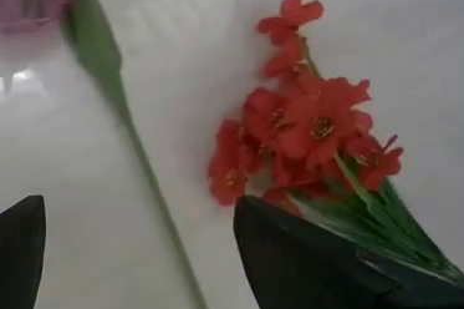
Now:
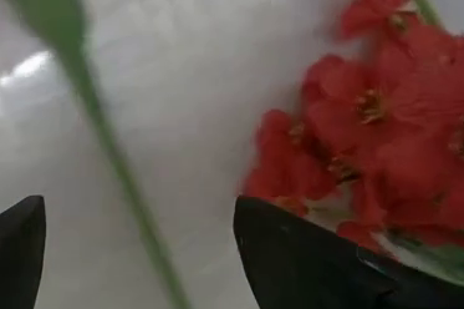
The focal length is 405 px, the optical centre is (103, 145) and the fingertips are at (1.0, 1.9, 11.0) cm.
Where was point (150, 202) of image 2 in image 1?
[155, 176]
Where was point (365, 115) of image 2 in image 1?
[277, 122]
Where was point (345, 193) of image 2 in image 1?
[266, 168]
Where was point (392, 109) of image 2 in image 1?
[292, 119]
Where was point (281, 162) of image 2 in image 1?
[232, 151]
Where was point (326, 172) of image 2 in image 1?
[256, 156]
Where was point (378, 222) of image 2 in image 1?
[286, 185]
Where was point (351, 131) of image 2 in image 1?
[270, 132]
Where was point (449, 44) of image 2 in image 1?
[322, 84]
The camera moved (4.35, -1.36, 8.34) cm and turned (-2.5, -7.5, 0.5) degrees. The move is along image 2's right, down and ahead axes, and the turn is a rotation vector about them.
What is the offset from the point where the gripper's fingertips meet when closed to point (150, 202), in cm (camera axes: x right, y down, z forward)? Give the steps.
In image 1: (155, 176)
Lens distortion: small
With the camera's turn undone = (155, 176) rotated by (2.5, 7.5, -0.5) degrees = (210, 158)
Parallax in x = 210 − 150 = 60 px
Pixels from centre = 210 − 103 = 107 px
Depth = (focal length × move right − pixels from centre × move ahead) ÷ parallax = (405 × 4.35 − 107 × 8.34) ÷ 60 = (1761.75 − 892.38) ÷ 60 = 869.37 ÷ 60 = 14.5 cm
Right of the camera = (x − centre x) × depth ÷ focal length = (150 − 103) × 14.5 ÷ 405 = 1.7 cm
Down from the camera = (y − centre y) × depth ÷ focal length = (202 − 145) × 14.5 ÷ 405 = 2.0 cm
From the fingertips = (right, down, depth) − fingertips = (1.7, 2.0, 14.5) − (1.0, 1.9, 11.0) = (0.7, 0.1, 3.5) cm
If I closed now, would that point be between the fingertips? no
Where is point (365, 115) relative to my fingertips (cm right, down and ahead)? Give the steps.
In image 1: (277, 122)
Lens distortion: small
With the camera's turn undone = (277, 122) rotated by (2.5, 7.5, -0.5) degrees = (344, 100)
Parallax in x = 344 − 365 = -21 px
Pixels from centre = 344 − 103 = 241 px
Depth = (focal length × move right − pixels from centre × move ahead) ÷ parallax = (405 × 4.35 − 241 × 8.34) ÷ (-21) = (1761.75 − 2009.94) ÷ (-21) = -248.19 ÷ (-21) = 11.8 cm
Right of the camera = (x − centre x) × depth ÷ focal length = (365 − 103) × 11.8 ÷ 405 = 7.6 cm
Down from the camera = (y − centre y) × depth ÷ focal length = (115 − 145) × 11.8 ÷ 405 = -0.9 cm
From the fingertips = (right, down, depth) − fingertips = (7.6, -0.9, 11.8) − (1.0, 1.9, 11.0) = (6.6, -2.8, 0.8) cm
If I closed now, would that point be between the fingertips? no
